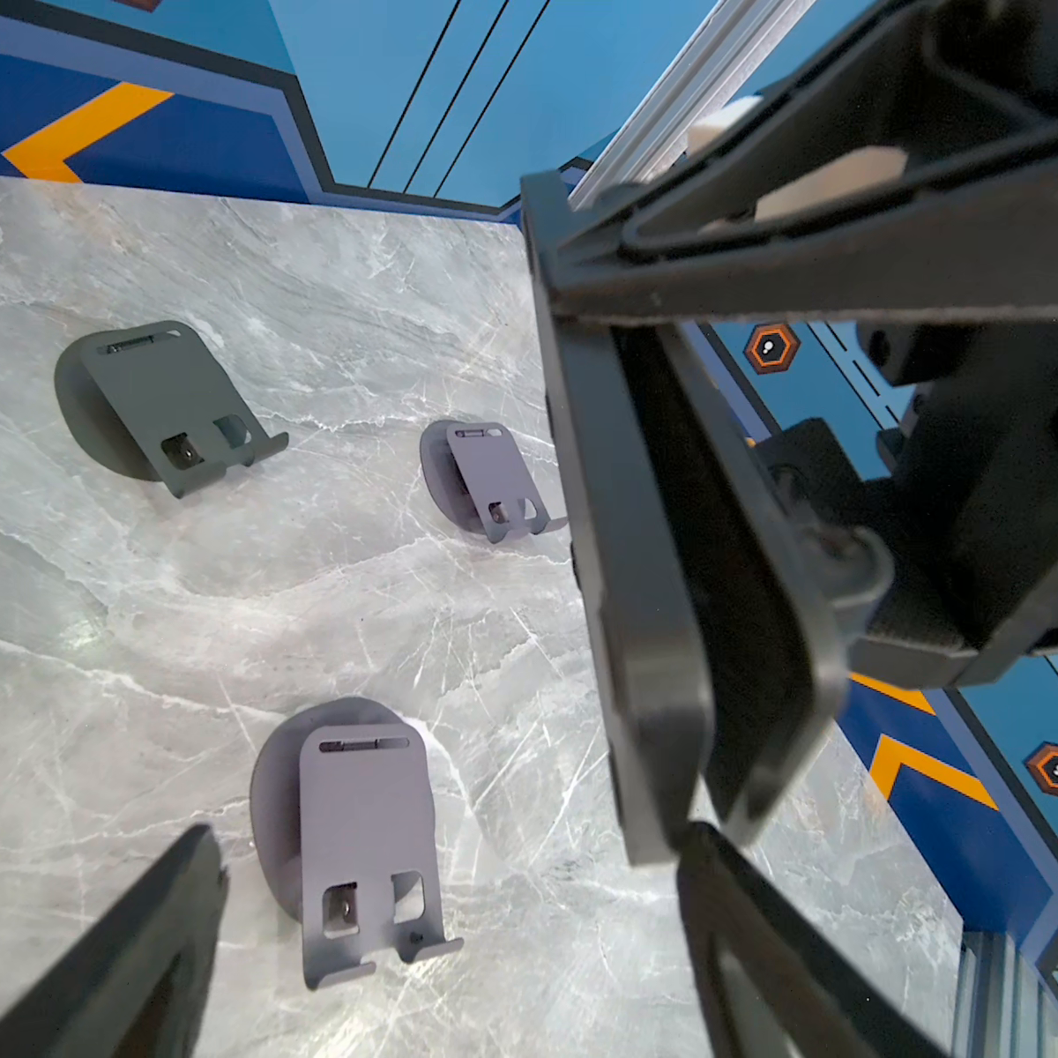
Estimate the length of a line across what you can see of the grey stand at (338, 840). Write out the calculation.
Actual size ≈ 7.0 cm
Edges: (258, 857), (434, 822)
Size in pixels = sqrt((434 - 258)^2 + (857 - 822)^2) = 179 px
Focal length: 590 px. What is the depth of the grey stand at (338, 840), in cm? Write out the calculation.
Depth = focal length * actual size / size in pixels = 590 * 7.0 / 179 = 23.1 cm
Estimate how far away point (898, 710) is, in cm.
52.6
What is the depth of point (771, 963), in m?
0.07
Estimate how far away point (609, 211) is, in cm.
9.6
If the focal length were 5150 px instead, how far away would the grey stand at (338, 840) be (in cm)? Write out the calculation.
Depth = focal length * actual size / size in pixels = 5150 * 7.0 / 179 = 201.4 cm
